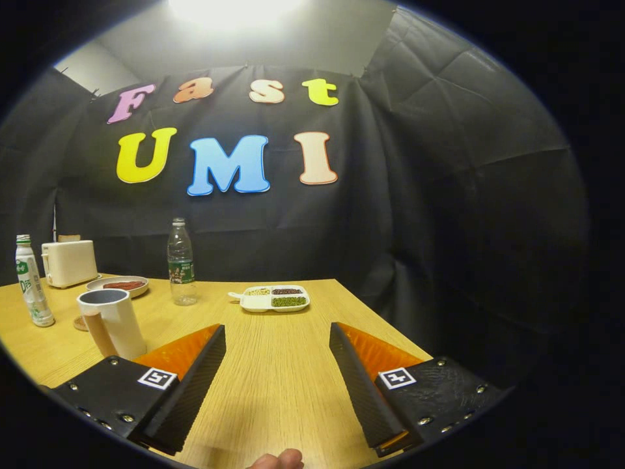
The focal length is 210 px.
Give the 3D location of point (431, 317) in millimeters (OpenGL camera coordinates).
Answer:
(476, -356, -678)

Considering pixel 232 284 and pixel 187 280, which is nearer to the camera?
pixel 187 280

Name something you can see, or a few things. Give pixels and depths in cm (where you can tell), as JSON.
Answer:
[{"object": "coaster", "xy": [81, 323]}, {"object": "bottle", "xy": [181, 263], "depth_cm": 42.7}, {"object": "cup", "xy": [112, 322], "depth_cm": 14.3}, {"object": "bare wooden table", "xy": [277, 390], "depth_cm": 16.5}]

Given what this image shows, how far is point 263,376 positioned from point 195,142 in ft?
3.266

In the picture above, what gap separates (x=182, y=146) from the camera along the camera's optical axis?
754 millimetres

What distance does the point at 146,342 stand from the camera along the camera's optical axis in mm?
212

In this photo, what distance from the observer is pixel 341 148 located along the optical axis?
88.8 centimetres

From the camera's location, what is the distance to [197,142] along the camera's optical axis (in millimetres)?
771

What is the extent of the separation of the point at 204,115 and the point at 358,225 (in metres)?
0.934

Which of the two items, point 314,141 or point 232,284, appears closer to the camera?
point 232,284

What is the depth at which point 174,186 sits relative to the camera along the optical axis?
2.455 ft

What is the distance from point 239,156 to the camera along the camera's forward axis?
2.665 ft

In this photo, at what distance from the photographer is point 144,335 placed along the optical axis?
234 millimetres

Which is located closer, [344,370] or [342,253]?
[344,370]

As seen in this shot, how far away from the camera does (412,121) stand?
0.728 metres

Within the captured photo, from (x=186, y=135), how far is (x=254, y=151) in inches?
13.96

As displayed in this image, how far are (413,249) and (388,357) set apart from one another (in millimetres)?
804

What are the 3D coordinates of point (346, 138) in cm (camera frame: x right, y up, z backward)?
(16.8, 50.5, -88.6)
